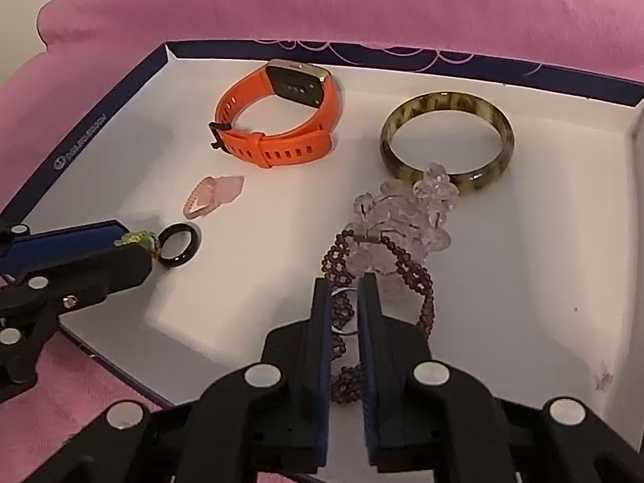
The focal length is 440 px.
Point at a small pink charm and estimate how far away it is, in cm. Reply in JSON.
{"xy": [210, 192], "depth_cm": 20.0}
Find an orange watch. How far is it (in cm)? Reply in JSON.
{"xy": [309, 85], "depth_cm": 22.6}
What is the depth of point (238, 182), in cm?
20.7
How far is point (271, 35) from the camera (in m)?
0.342
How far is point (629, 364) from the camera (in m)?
0.117
